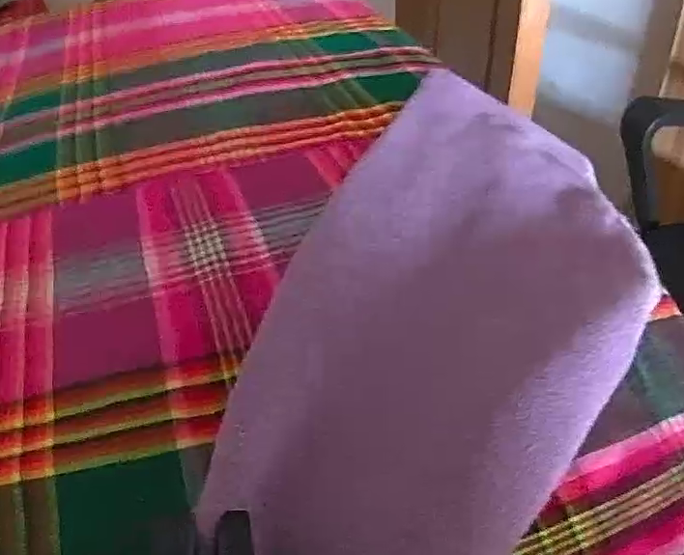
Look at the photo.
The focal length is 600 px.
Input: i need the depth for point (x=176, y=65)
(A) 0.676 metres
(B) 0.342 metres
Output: (B)
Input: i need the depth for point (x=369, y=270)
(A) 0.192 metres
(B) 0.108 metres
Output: (A)
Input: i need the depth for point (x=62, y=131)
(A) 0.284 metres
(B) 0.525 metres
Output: (A)
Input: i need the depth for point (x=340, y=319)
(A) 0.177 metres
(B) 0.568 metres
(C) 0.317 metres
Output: (A)
